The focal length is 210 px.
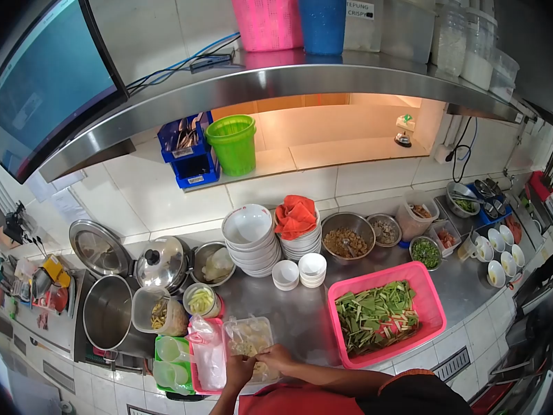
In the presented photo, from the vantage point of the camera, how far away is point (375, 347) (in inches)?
21.79

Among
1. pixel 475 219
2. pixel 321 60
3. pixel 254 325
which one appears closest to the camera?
pixel 321 60

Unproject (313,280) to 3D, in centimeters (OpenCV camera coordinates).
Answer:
(12.7, 25.4, 70.1)

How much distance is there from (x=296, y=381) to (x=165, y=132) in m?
0.908

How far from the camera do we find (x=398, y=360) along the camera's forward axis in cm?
111.3

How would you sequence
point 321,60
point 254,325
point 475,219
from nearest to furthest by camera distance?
1. point 321,60
2. point 254,325
3. point 475,219

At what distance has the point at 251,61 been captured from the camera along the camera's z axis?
1.108ft

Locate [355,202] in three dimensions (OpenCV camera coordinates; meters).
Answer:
(0.322, -0.023, 0.828)

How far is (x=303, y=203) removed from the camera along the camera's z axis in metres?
0.731

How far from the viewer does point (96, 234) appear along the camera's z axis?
768 mm

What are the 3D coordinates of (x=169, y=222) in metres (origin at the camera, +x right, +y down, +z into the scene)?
(-0.456, 0.061, 0.827)

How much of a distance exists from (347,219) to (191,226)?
25.52 inches

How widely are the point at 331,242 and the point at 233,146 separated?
0.538 m

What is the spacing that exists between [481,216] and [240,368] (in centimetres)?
124.6

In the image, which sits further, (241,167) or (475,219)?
(475,219)

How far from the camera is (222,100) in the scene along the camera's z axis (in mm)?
555

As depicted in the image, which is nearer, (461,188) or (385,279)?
(385,279)

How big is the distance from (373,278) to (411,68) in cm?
66.3

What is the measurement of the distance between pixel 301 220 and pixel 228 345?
0.505m

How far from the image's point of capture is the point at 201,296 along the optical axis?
0.713 metres

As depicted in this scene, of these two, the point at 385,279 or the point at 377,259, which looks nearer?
the point at 385,279

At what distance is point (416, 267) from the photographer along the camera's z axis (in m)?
0.632

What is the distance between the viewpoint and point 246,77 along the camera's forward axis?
558mm
